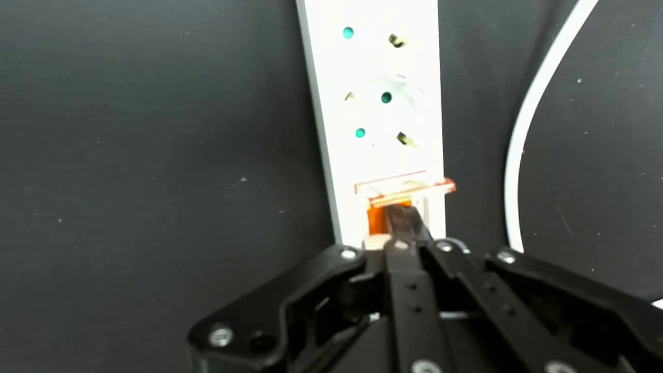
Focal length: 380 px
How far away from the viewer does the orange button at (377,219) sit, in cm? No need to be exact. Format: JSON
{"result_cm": 17}
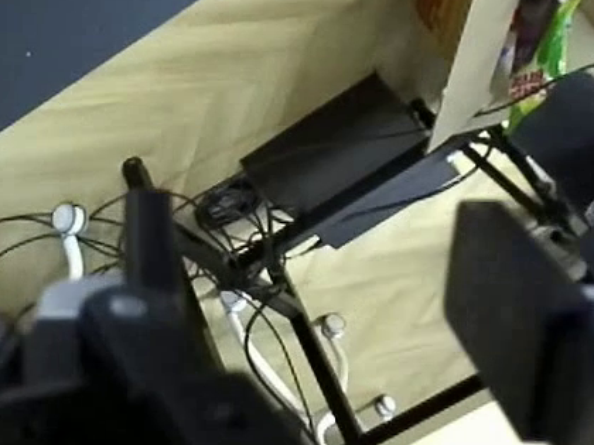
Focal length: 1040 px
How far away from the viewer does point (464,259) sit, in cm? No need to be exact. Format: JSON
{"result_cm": 17}
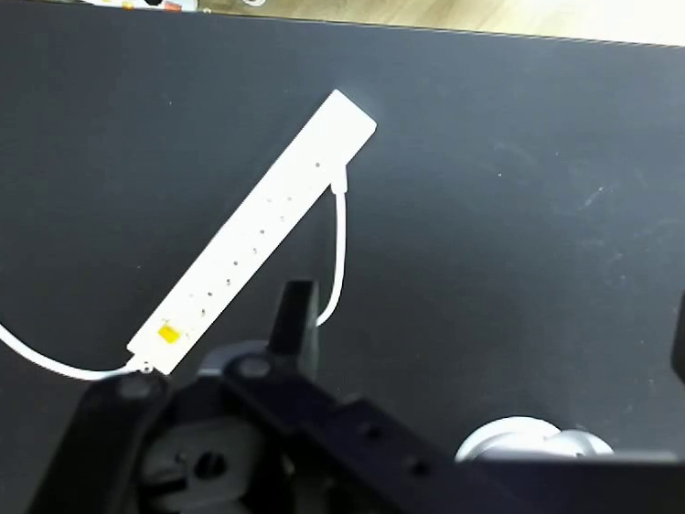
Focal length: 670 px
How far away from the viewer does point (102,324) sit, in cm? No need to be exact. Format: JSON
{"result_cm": 71}
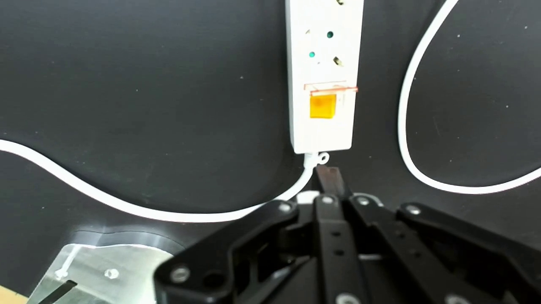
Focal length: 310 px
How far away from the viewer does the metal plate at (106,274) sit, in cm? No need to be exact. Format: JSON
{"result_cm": 36}
